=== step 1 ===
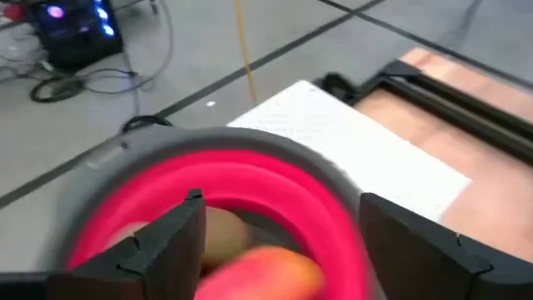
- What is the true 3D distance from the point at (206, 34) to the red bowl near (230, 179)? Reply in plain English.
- Measured in 3D, the distance from the point at (206, 34) to the red bowl near (230, 179) is 7.7 ft.
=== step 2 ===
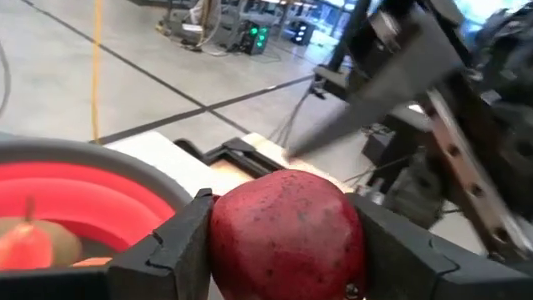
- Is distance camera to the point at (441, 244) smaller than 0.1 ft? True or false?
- False
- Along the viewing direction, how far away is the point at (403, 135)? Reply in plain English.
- From the lens, the point at (403, 135) is about 3.0 ft away.
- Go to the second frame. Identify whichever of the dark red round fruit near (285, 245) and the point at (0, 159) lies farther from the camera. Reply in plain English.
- Between the dark red round fruit near (285, 245) and the point at (0, 159), the greater distance from the camera belongs to the point at (0, 159).
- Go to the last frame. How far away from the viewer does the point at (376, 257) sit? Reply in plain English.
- The distance between the lens and the point at (376, 257) is 0.3 ft.
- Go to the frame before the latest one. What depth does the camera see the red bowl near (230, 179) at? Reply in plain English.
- Along the camera's viewing axis, the red bowl near (230, 179) is 0.9 ft out.
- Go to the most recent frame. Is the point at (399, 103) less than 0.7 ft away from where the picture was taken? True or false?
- True
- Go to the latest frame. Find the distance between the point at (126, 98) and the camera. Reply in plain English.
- The camera is separated from the point at (126, 98) by 8.4 ft.
